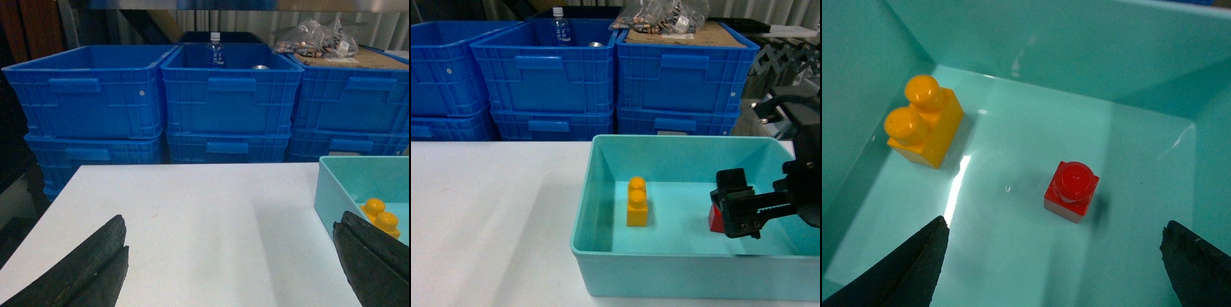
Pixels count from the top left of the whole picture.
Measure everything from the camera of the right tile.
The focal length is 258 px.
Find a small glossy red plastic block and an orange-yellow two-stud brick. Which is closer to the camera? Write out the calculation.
Small glossy red plastic block: at (1072, 190), depth ≈ 16.2 cm
Orange-yellow two-stud brick: at (924, 127), depth ≈ 19.6 cm
Depths: 16.2 < 19.6
Closer: small glossy red plastic block
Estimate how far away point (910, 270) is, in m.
0.070
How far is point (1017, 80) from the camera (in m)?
0.261
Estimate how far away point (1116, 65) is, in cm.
21.4
